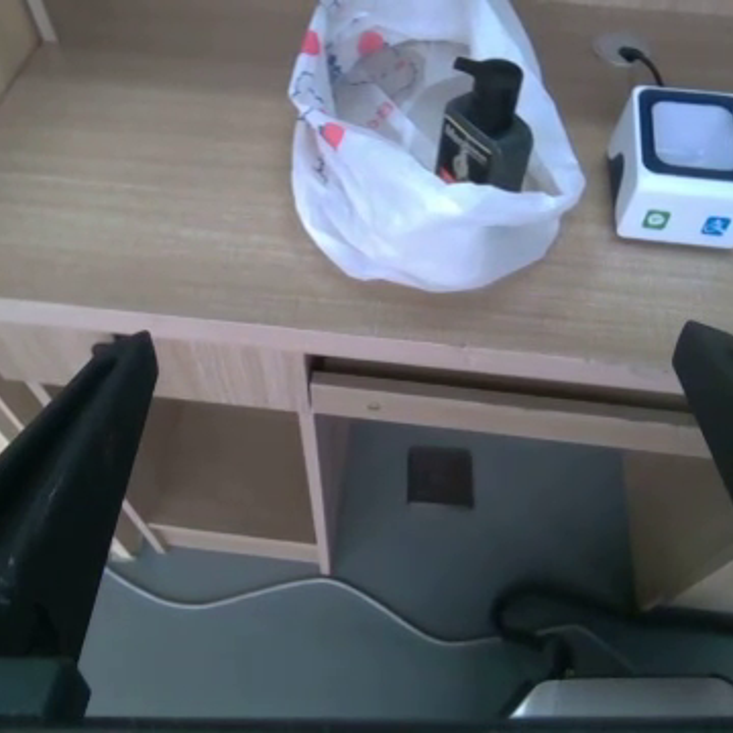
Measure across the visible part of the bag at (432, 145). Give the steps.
Real size ≈ 20.8 cm
Opposite edges: (294, 145), (569, 145)
Size in the image = 569 - 294 = 275 px
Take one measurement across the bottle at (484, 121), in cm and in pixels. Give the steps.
Real size ≈ 5.6 cm
Opposite edges: (445, 116), (528, 128)
Size in the image = √((528 - 445)² + (128 - 116)²) = 84 px
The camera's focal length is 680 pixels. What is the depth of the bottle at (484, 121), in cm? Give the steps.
Depth = focal length × real size / size in the image = 680 × 5.6 / 84 = 45.3 cm
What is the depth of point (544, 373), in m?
0.48
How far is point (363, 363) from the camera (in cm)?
56.8
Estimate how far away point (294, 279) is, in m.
0.50
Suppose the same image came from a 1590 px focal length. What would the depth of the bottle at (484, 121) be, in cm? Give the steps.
Depth = focal length × real size / size in the image = 1590 × 5.6 / 84 = 106.0 cm
